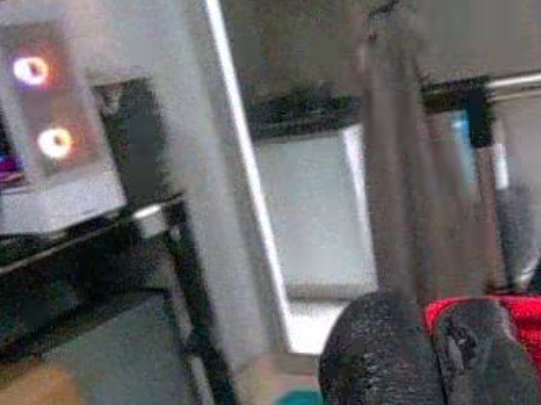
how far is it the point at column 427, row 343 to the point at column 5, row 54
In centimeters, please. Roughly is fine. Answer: About 127 cm.
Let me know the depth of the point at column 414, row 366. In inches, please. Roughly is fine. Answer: Estimated at 3 in.
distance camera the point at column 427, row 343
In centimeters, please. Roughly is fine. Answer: Roughly 8 cm from the viewpoint.
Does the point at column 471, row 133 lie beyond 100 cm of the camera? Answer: No.
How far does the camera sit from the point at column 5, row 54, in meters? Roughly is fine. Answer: Roughly 1.23 m.
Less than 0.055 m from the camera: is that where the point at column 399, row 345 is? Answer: No.
